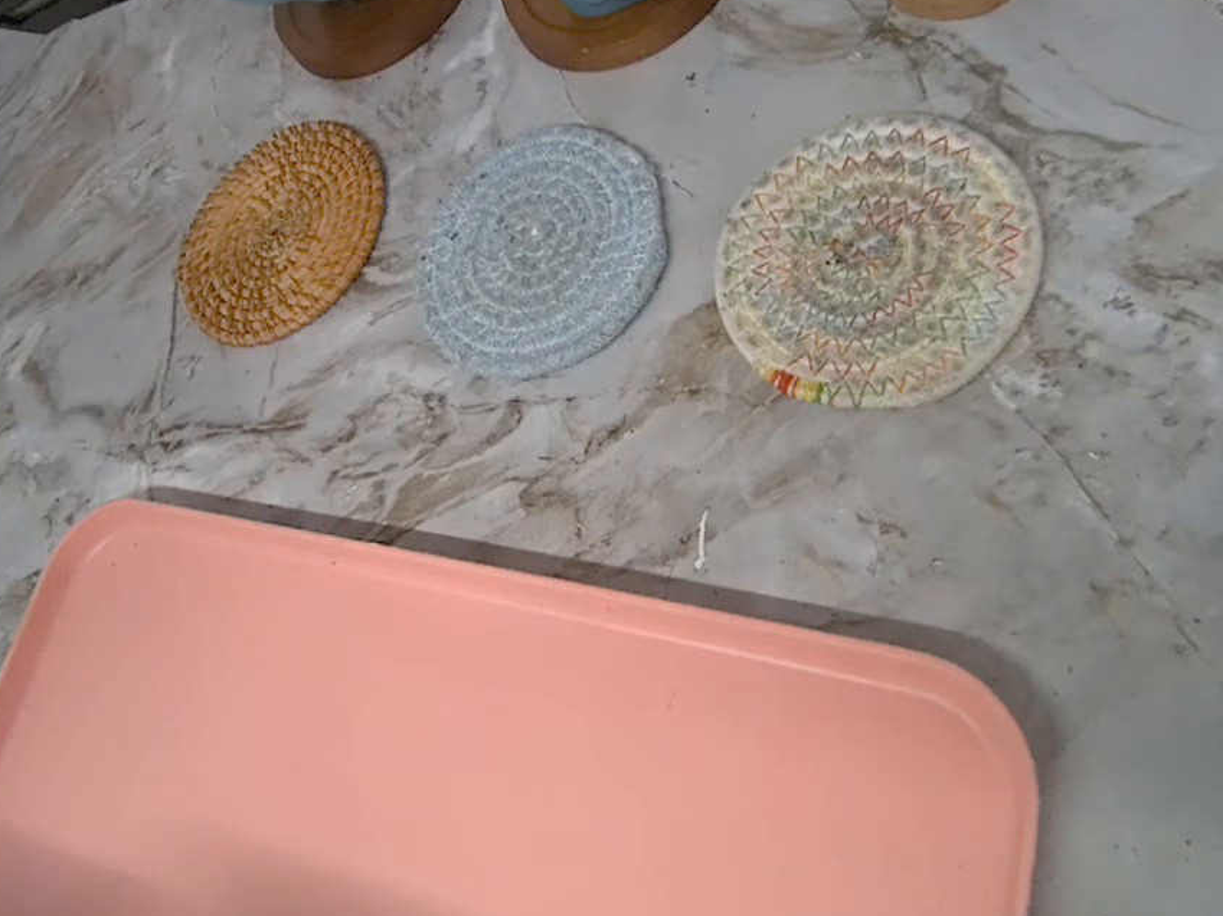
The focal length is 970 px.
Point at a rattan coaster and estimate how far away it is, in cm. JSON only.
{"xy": [290, 218], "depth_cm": 43.2}
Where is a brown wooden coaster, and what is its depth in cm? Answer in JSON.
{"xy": [578, 43], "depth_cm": 40.1}
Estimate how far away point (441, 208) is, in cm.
40.0
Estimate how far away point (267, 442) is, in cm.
39.7
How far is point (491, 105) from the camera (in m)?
0.420
